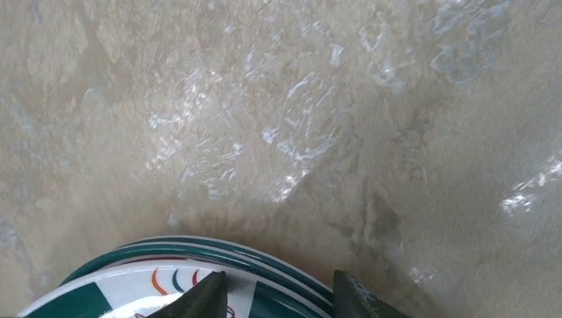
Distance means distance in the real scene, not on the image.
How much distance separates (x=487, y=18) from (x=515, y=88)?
24 mm

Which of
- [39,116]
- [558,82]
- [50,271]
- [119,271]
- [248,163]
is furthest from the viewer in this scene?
[50,271]

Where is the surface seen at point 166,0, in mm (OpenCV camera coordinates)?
(-46, -63, 168)

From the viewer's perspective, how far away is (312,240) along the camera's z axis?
0.17 m

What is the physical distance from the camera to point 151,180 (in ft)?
0.63

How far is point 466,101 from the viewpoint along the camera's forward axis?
0.14m

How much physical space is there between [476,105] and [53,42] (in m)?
0.18

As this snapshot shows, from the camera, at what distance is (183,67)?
173 millimetres

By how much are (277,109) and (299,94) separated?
0.01 m

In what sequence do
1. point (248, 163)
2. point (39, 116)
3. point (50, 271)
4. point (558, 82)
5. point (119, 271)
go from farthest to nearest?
point (50, 271), point (39, 116), point (248, 163), point (119, 271), point (558, 82)

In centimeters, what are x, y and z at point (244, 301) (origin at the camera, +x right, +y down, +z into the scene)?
(-1.4, 5.2, 14.8)

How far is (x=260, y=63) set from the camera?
161 millimetres

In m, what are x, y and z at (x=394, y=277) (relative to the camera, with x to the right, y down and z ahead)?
(0.046, 0.048, 0.164)

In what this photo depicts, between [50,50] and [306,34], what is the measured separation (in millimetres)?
124

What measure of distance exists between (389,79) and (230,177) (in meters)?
0.08

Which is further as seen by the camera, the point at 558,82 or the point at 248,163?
the point at 248,163

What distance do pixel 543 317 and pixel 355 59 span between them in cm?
11.8

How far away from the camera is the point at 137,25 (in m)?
0.17

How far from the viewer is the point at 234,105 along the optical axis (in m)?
0.17

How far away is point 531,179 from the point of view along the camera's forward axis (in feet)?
0.45

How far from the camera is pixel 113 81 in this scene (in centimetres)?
18.6

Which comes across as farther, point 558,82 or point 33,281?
point 33,281
